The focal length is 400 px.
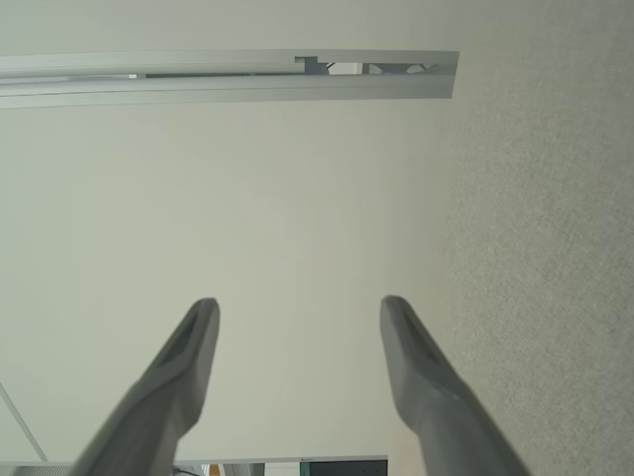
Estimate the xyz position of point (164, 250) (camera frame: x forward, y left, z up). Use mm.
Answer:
(766, 301, -23)

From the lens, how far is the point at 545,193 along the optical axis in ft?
0.675

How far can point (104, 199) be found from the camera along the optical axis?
707mm

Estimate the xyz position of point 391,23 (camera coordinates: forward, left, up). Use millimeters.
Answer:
(603, -110, 323)

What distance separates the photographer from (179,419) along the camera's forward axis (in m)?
0.079

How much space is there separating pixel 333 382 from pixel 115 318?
511 mm

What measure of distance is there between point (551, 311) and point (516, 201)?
67 millimetres

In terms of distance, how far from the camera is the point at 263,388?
3.104 ft

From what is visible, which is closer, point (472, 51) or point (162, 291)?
point (472, 51)

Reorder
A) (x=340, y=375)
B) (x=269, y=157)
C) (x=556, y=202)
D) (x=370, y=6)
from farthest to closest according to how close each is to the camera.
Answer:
(x=340, y=375)
(x=269, y=157)
(x=370, y=6)
(x=556, y=202)

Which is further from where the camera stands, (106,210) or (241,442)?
(241,442)

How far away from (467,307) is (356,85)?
0.449 metres

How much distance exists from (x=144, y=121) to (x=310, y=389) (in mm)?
691

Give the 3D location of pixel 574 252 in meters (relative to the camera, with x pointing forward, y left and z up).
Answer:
(0.184, -0.114, -0.006)

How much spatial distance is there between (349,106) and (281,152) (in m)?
0.135

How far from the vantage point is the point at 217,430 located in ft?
3.282

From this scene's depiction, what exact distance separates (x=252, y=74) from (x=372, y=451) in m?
0.964

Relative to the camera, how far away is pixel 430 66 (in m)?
0.639

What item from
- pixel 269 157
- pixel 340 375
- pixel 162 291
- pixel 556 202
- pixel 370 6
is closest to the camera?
pixel 556 202

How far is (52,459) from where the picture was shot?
39.14 inches

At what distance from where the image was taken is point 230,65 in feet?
2.056

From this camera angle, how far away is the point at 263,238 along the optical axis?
2.508 ft

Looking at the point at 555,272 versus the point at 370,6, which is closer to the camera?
the point at 555,272
